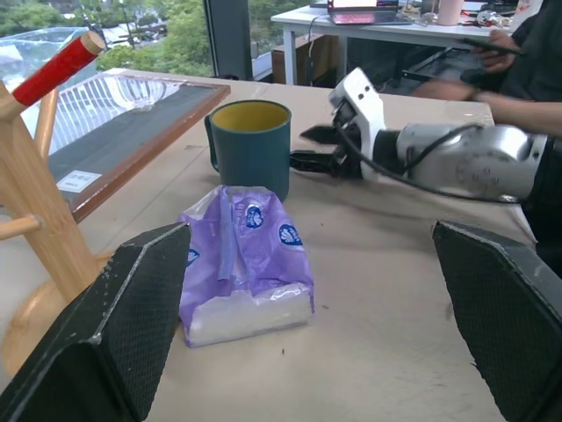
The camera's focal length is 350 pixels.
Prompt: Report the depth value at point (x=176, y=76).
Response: 69.6 cm

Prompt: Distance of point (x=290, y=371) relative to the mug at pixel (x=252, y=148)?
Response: 18.8 cm

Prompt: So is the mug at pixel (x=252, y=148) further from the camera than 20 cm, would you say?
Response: Yes

